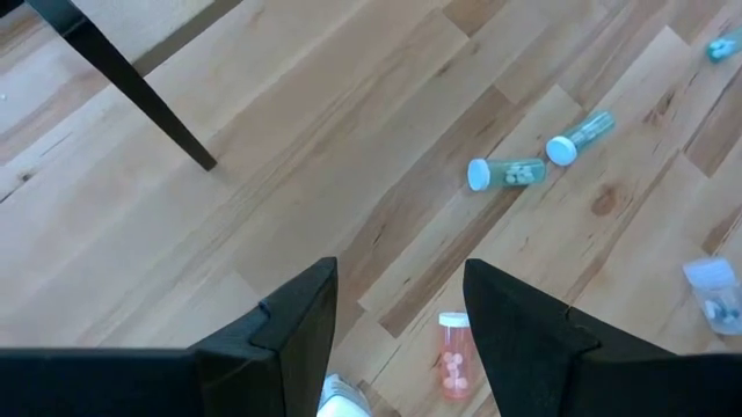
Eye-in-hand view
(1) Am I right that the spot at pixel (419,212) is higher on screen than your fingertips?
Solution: Yes.
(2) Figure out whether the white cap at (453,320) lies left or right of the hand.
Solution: Right.
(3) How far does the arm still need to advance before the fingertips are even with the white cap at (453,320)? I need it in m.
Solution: About 0.146 m.
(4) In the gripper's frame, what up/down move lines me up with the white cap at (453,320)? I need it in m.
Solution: 0.121 m down.
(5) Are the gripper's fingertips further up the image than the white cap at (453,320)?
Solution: Yes.
